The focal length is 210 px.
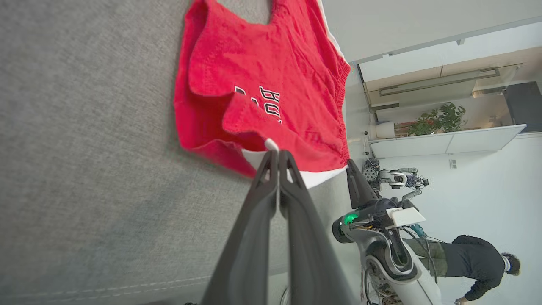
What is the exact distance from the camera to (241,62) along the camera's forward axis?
0.157 meters

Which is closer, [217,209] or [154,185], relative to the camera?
[154,185]

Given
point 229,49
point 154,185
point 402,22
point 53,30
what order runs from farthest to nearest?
1. point 402,22
2. point 229,49
3. point 154,185
4. point 53,30

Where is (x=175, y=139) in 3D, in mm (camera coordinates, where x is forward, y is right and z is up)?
(123, -57, 4)

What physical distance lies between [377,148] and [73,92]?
3.534 metres

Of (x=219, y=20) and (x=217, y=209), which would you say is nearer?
(x=219, y=20)

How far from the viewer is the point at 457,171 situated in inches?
111.28

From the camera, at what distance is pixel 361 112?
310.3 centimetres

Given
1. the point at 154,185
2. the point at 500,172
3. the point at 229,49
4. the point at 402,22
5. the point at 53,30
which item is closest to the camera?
the point at 53,30

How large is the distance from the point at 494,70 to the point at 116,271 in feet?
13.497

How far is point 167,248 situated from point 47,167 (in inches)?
3.18

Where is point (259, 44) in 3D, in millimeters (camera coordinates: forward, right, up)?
(172, -10, 86)

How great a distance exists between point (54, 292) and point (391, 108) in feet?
13.825

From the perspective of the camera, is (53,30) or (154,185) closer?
(53,30)

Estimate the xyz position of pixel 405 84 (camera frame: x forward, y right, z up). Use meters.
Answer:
(3.112, 2.057, 0.958)

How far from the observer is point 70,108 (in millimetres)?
83

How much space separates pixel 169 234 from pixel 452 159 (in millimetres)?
3864

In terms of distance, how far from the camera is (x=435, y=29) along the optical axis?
2.122ft

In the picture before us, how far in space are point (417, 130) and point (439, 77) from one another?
43.44 inches

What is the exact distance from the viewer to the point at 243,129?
0.141 meters

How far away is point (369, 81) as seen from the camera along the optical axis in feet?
10.517

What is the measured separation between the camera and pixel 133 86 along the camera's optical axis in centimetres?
10.1

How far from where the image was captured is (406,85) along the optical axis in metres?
3.136
